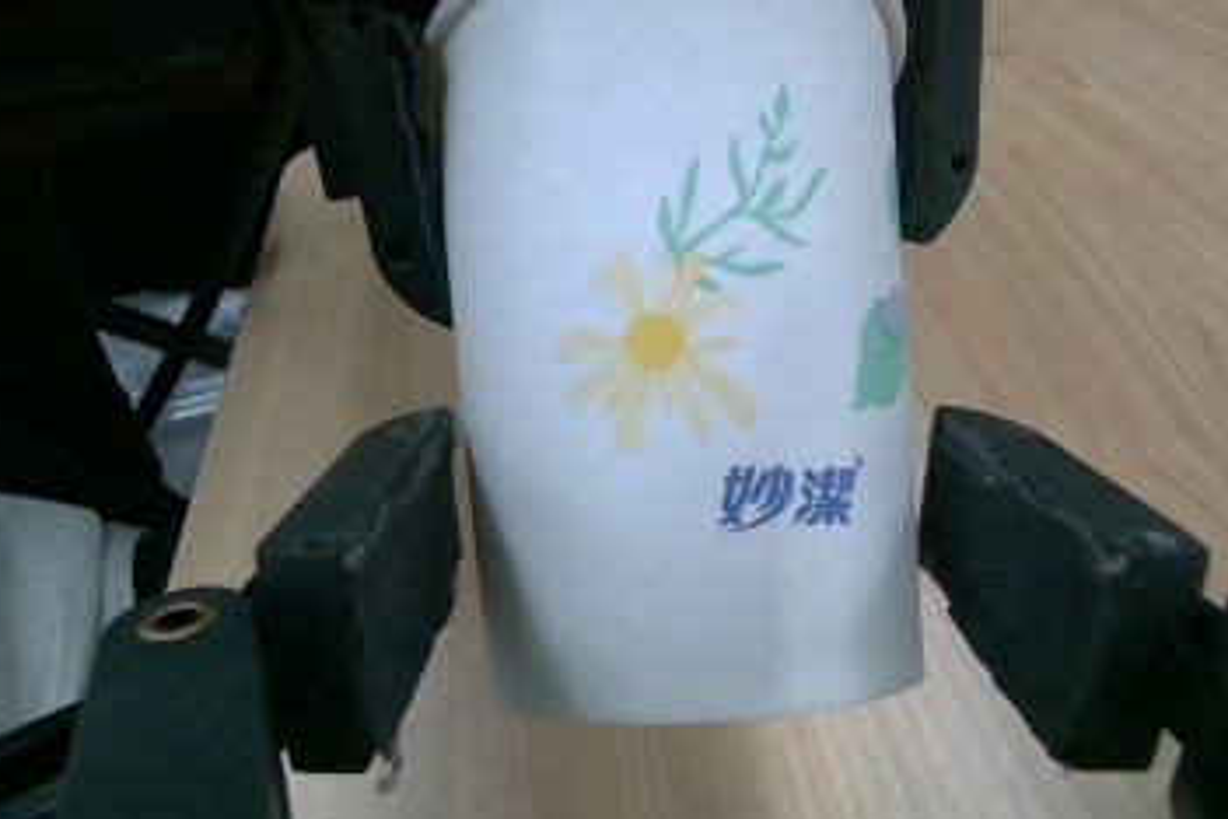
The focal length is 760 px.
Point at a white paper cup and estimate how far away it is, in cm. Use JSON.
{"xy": [673, 173], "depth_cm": 8.6}
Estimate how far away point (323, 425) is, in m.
0.28
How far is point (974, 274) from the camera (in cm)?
28.4
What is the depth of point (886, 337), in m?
0.09
